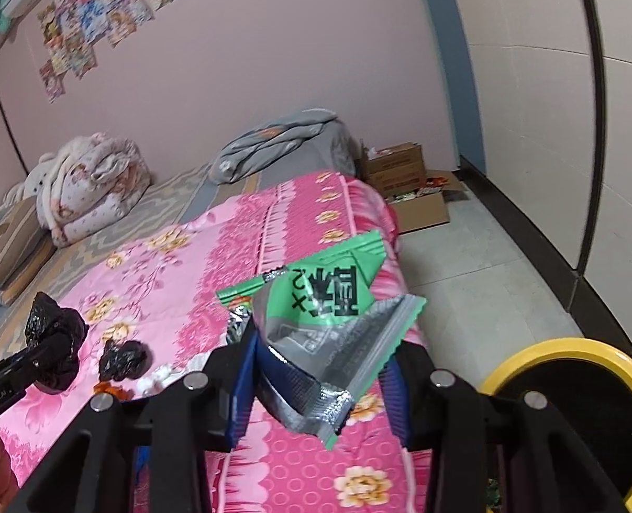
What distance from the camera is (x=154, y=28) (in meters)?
1.277

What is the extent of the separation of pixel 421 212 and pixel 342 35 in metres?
0.987

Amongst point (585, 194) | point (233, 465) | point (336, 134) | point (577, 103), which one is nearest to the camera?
point (233, 465)

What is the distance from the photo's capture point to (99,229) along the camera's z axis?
1414 mm

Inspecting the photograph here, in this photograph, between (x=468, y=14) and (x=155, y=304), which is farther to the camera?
(x=468, y=14)

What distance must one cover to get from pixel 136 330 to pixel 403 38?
168.0 centimetres

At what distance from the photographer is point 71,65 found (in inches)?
52.04

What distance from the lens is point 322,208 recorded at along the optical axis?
705 mm

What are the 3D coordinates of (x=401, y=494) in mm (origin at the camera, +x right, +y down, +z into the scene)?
(76, 215, 223)

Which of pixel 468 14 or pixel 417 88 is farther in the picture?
pixel 417 88

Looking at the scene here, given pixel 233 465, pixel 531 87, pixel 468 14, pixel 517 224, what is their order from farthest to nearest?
pixel 517 224 → pixel 468 14 → pixel 531 87 → pixel 233 465

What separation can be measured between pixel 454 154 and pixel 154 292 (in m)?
1.700

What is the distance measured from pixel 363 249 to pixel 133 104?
2017 millimetres

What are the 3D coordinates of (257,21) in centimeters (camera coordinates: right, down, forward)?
(-30.3, -119.0, 130.3)

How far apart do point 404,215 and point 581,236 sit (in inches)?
34.86

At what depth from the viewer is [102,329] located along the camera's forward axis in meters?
0.571

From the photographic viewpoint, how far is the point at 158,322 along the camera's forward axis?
53.9 centimetres

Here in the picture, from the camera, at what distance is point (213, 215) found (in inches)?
35.37

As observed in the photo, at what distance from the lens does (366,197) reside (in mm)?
759

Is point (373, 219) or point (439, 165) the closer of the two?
point (373, 219)

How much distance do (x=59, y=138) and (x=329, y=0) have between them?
1.977 meters

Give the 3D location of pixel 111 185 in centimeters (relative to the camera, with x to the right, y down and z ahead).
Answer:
(-107.2, -35.9, 140.8)

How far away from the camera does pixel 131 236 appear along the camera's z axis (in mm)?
1178
